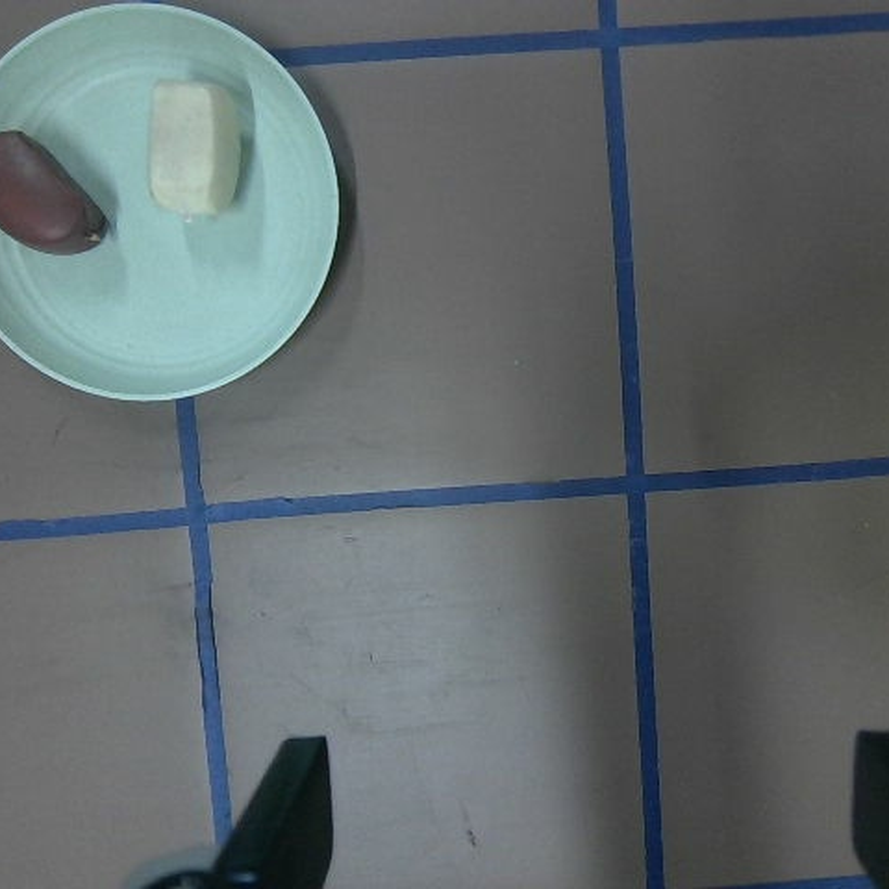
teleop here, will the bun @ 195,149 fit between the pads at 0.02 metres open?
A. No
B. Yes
A.
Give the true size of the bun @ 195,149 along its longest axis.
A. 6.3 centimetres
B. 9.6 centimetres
A.
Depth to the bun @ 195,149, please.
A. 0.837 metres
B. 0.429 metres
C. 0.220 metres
B.
